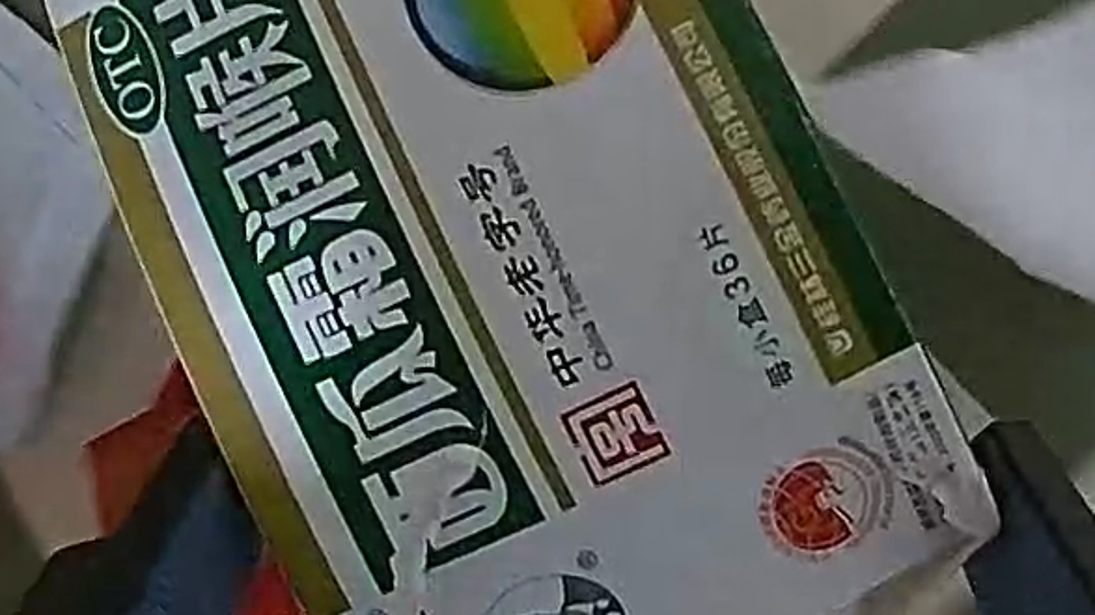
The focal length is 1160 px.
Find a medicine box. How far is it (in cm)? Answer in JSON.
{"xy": [517, 239], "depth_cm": 11.2}
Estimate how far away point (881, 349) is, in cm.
11.1
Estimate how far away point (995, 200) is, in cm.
17.0
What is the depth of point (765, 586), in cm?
10.7
